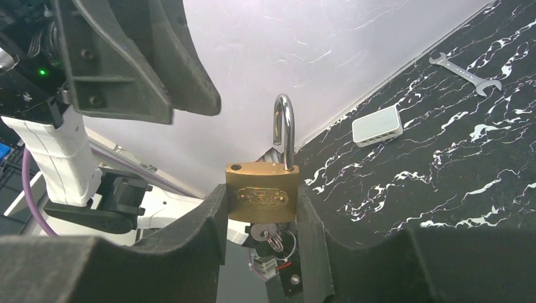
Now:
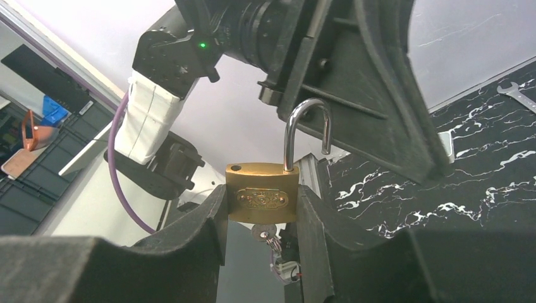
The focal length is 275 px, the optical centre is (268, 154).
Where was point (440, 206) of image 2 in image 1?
[397, 176]
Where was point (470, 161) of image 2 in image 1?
[416, 129]
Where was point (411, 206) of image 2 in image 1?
[371, 181]
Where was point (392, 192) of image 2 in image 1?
[353, 171]
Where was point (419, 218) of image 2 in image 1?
[379, 190]
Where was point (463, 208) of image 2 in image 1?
[416, 174]
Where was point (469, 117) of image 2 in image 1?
[410, 90]
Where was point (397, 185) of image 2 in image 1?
[356, 164]
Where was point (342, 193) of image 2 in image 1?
[307, 181]
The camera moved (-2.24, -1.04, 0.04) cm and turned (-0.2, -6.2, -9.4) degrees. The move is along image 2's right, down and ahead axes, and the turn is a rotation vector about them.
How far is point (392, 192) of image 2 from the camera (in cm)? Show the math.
Same point in image 1: (353, 171)
Lens distortion: small
Corrected for the turn = (353, 171) rotated by (0.2, 6.2, 9.4) degrees = (383, 187)
Parallax in x = 383 - 392 = -9 px, too small to triangulate
Depth ≈ 58.8 cm
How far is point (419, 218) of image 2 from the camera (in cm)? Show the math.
Same point in image 1: (379, 190)
Lens distortion: small
Corrected for the turn = (379, 190) rotated by (0.2, 6.2, 9.4) degrees = (407, 212)
Parallax in x = 407 - 419 = -12 px
Pixels from centre = 407 - 268 = 139 px
Depth = (focal length * move right - pixels from centre * move ahead) / parallax = (275 * (-2.24) - 139 * 0.04) / (-12) = (-616 - 5.56) / (-12) = -621.56 / (-12) = 51.8 cm
